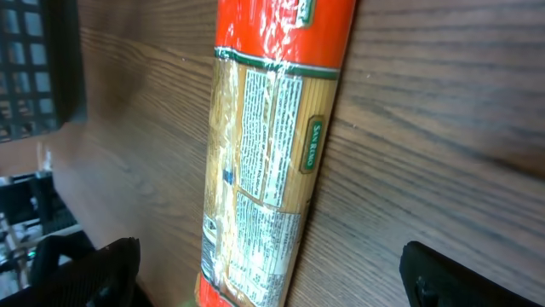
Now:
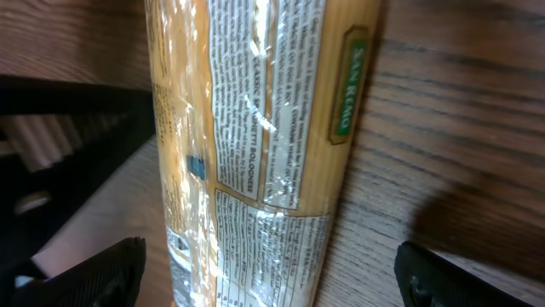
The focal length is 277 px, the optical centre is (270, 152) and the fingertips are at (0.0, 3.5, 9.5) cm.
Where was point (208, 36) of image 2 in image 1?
[242, 110]
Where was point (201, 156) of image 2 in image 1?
[231, 171]
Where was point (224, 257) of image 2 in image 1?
[237, 236]
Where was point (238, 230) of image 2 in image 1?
[247, 218]
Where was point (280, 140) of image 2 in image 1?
[274, 168]
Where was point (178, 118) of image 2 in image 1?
[221, 148]
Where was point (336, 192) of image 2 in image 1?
[306, 201]
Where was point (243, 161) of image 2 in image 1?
[254, 177]
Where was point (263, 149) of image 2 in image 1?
[265, 171]
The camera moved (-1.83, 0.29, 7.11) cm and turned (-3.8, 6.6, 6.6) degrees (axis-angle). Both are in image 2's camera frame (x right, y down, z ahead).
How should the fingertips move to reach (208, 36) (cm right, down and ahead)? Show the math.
In image 1: (242, 110)
Lens distortion: small
Without the rotation = (242, 110) rotated by (3.8, -6.6, -6.6) degrees = (203, 95)
Disparity in y = 95 - 36 = 59 px
Pixels from centre = 95 - 152 = -57 px
Depth = (focal length * move down - pixels from centre * move ahead) / disparity = (277 * 0.29 - (-57) * 7.11) / 59 = (80.33 - (-405.27)) / 59 = 485.6 / 59 = 8.2 cm
Right of the camera = (x - centre x) * depth / focal length = (208 - 270) * 8.2 / 277 = -1.8 cm
Down from the camera = (y - centre y) * depth / focal length = (36 - 152) * 8.2 / 277 = -3.4 cm
From the fingertips = (right, down, depth) - fingertips = (-1.8, -3.4, 8.2) - (0.0, 3.5, 9.5) = (-1.8, -6.9, -1.3) cm
Would closing now pinch that exact spot? no
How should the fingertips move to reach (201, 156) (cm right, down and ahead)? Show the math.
In image 1: (231, 171)
Lens distortion: small
Without the rotation = (231, 171) rotated by (3.8, -6.6, -6.6) degrees = (199, 159)
Disparity in y = 159 - 156 = 3 px, too small to triangulate
Depth by eye ≈ 10.1 cm
Right of the camera = (x - centre x) * depth / focal length = (201 - 270) * 10.1 / 277 = -2.5 cm
Down from the camera = (y - centre y) * depth / focal length = (156 - 152) * 10.1 / 277 = 0.1 cm
From the fingertips = (right, down, depth) - fingertips = (-2.5, 0.1, 10.1) - (0.0, 3.5, 9.5) = (-2.5, -3.4, 0.6) cm
Would closing now pinch that exact spot? no
